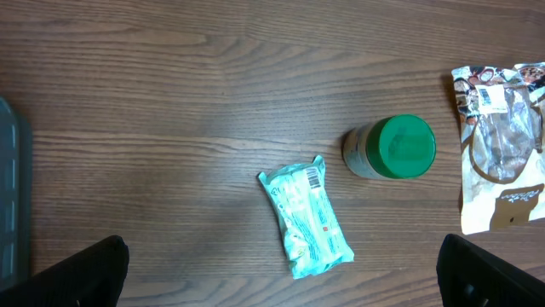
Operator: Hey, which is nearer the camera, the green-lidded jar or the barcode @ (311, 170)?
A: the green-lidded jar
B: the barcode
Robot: A
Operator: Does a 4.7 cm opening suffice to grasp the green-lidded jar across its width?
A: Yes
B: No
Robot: B
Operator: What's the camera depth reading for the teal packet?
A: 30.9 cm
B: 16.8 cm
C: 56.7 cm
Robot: A
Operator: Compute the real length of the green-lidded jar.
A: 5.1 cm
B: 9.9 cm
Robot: B
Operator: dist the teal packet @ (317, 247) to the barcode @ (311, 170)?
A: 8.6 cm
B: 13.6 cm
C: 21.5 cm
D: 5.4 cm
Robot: A
